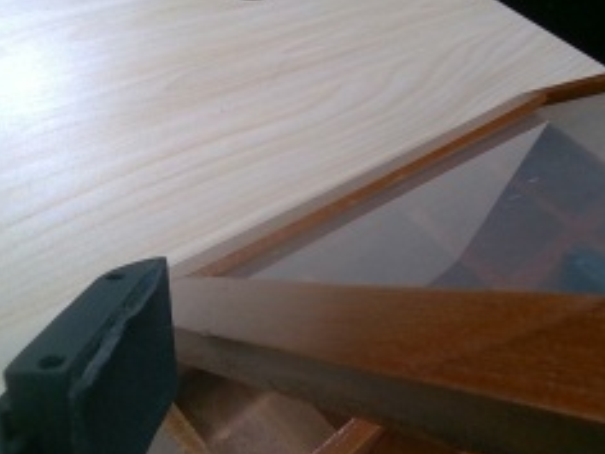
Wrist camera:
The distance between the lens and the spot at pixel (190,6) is 412 millimeters.
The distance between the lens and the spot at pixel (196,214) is 272 millimeters.
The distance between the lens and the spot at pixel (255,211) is 284 millimeters.
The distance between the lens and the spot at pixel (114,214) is 261 millimeters.
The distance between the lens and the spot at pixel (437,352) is 69 millimeters.
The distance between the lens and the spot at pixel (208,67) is 362 millimeters.
